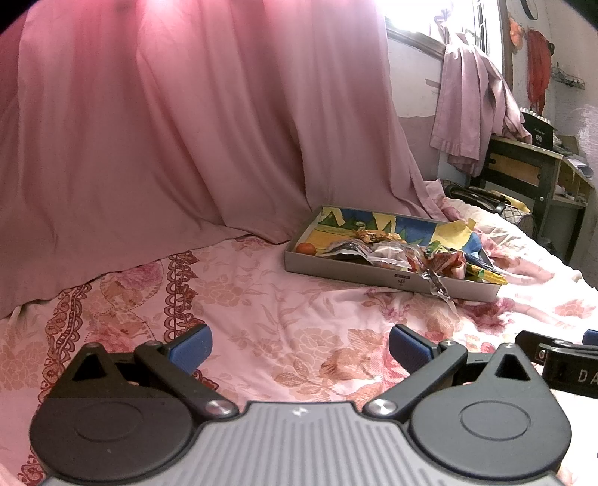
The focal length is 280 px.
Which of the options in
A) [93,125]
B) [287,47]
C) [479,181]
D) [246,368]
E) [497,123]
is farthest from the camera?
[479,181]

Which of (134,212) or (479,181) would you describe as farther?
(479,181)

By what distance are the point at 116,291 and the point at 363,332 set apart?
33.9cm

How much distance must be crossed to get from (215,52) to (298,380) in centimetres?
56.2

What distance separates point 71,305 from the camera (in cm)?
28.2

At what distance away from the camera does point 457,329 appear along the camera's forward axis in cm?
33.2

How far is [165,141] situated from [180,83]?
117 millimetres

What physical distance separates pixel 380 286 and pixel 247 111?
1.378ft

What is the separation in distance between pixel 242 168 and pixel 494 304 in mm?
535

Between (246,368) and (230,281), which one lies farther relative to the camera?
(230,281)

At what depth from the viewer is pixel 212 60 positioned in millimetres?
407

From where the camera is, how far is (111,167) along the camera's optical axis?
1.380ft

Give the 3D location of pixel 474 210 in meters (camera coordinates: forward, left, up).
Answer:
(0.596, -0.438, 0.125)

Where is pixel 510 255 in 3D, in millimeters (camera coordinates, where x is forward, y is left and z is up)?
(445, -423, 9)

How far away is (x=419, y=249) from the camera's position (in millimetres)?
398

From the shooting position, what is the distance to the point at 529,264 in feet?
1.36

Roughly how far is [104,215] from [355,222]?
20.97 inches

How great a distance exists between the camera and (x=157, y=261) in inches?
16.05

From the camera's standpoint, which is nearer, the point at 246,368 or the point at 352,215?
the point at 246,368

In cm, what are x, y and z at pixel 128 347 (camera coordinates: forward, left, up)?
(25.5, 19.3, -9.8)

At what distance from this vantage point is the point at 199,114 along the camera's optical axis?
1.407 ft

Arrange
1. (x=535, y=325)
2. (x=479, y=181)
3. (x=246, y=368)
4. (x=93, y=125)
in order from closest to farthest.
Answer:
(x=246, y=368), (x=535, y=325), (x=93, y=125), (x=479, y=181)

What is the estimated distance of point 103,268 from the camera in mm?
356
